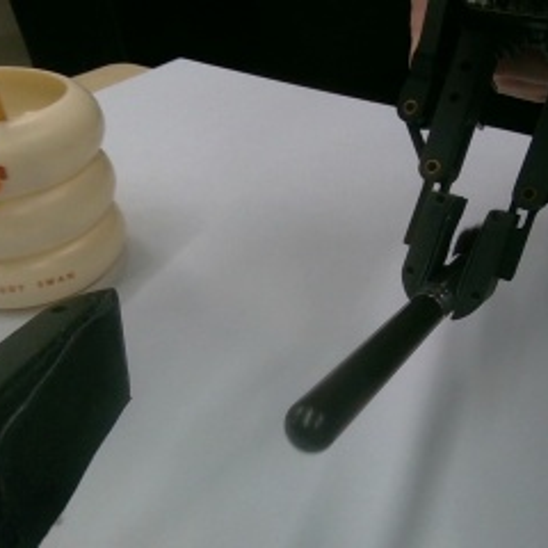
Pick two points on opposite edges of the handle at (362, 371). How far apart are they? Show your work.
Actual span ~ 1.1 cm
Endpoints: (348, 357), (380, 389)
Span in pixels = sqrt((380 - 348)**2 + (389 - 357)**2) = 45 px
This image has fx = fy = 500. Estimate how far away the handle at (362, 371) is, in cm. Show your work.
Distance = focal length * actual span / span in pixels = 500 * 1.1 / 45 = 12.2 cm
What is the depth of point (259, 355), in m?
0.248
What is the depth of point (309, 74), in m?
1.069
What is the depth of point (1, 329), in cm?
25.1
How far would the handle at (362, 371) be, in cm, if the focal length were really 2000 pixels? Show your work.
Distance = focal length * actual span / span in pixels = 2000 * 1.1 / 45 = 48.9 cm
